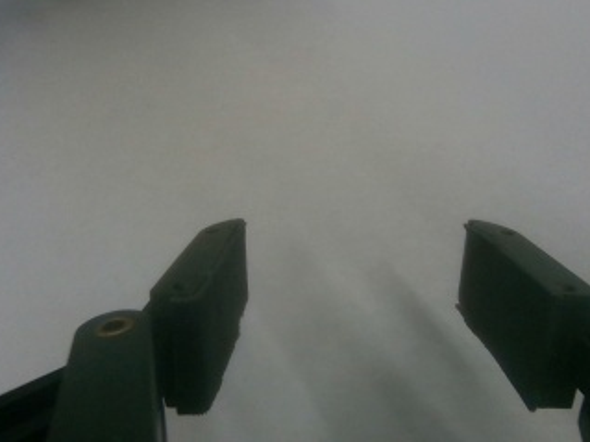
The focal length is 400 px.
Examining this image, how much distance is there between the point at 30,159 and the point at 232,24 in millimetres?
126

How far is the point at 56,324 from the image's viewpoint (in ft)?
0.47

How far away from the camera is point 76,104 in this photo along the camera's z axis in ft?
0.67

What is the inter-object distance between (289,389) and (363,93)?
0.14m

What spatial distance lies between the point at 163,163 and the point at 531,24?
0.658 feet

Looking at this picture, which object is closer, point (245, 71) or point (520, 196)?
point (520, 196)

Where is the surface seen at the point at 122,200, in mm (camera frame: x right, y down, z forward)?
(-71, -8, 170)

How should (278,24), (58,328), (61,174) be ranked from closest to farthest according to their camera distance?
(58,328) → (61,174) → (278,24)

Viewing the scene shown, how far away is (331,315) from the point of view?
138 millimetres

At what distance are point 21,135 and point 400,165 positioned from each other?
17.7 centimetres

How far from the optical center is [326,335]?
5.31 inches

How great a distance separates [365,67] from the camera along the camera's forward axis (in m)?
0.20

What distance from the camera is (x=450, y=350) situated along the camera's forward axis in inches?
5.06

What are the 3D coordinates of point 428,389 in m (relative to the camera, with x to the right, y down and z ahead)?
(0.042, 0.053, 0.123)

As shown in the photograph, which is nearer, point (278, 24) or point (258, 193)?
point (258, 193)

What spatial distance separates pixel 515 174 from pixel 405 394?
3.93 inches

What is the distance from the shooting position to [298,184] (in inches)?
6.58

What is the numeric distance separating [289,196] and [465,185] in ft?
0.24

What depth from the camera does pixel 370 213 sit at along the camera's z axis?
157 mm

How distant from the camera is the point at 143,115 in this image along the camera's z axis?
0.20 m

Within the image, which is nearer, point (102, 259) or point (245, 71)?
point (102, 259)

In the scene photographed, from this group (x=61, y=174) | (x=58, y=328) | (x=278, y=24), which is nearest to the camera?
(x=58, y=328)

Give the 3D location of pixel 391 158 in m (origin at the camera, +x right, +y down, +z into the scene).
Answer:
(0.041, -0.027, 0.169)
